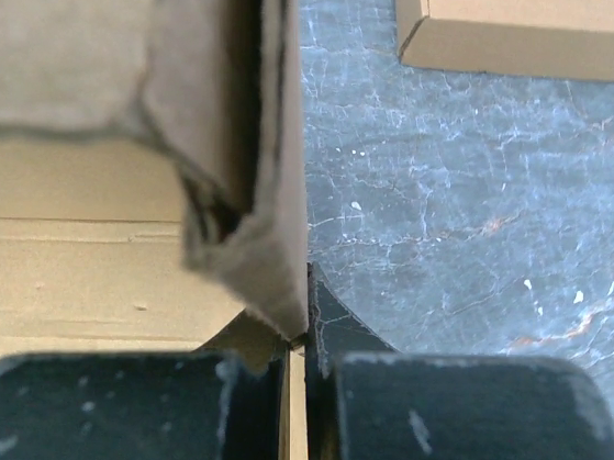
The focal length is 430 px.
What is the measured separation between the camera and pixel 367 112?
37.0 cm

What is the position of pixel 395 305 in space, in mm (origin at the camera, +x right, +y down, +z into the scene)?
(71, 61, 345)

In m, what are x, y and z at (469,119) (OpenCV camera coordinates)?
(0.145, -0.099, 0.381)

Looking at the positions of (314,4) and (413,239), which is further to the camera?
(314,4)

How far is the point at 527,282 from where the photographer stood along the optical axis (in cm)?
36.3

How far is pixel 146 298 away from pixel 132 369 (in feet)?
0.596

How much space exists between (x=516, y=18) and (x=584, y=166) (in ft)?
0.495

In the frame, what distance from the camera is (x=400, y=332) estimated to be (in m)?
0.342

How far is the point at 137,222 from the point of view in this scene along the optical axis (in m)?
0.208

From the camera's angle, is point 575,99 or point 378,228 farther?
point 575,99

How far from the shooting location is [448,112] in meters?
0.379

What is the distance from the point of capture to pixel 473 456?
3.0 cm

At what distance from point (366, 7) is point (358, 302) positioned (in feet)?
0.869

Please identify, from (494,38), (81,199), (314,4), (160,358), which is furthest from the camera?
(314,4)

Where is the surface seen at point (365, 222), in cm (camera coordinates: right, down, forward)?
(4.8, -0.6, 35.4)

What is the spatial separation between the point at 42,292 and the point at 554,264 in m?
0.378

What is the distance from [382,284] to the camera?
1.139ft

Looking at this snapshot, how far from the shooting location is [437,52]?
36.1 centimetres

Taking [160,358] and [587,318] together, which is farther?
[587,318]

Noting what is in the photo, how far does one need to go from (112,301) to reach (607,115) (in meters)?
0.447

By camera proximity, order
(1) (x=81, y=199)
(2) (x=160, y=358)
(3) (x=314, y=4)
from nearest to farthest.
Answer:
(2) (x=160, y=358), (1) (x=81, y=199), (3) (x=314, y=4)

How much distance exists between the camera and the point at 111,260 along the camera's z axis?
0.675ft

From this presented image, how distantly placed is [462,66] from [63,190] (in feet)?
1.105
